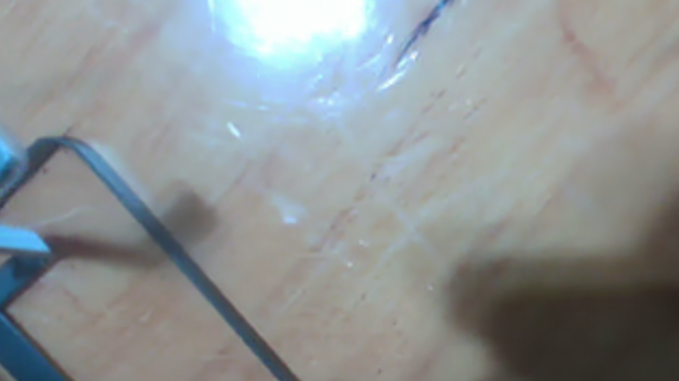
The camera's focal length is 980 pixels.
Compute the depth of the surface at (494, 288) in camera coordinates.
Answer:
31.2 centimetres
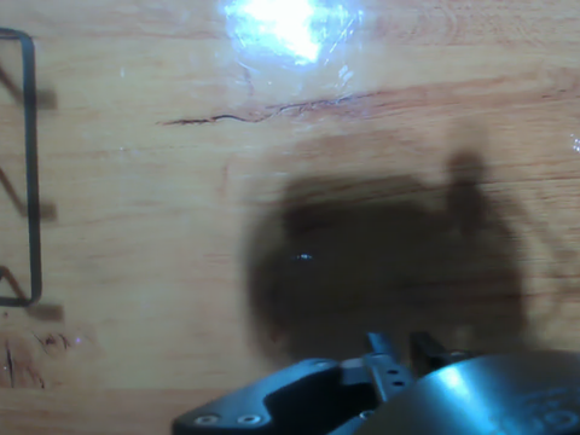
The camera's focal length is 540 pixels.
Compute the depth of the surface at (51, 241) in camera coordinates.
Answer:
42.5 centimetres
